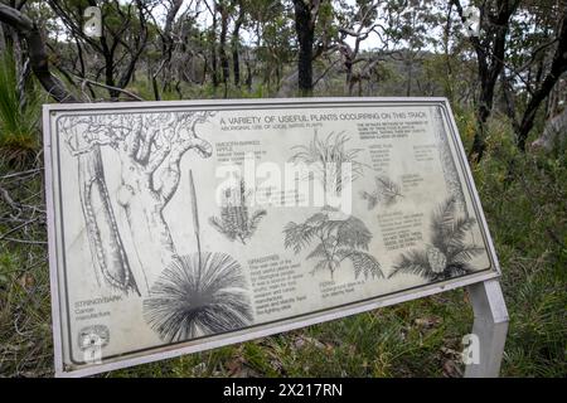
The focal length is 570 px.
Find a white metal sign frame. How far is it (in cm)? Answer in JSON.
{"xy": [478, 280], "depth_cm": 103.8}
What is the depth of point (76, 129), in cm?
86.2
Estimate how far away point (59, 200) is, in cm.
82.7
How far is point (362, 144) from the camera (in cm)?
103.0
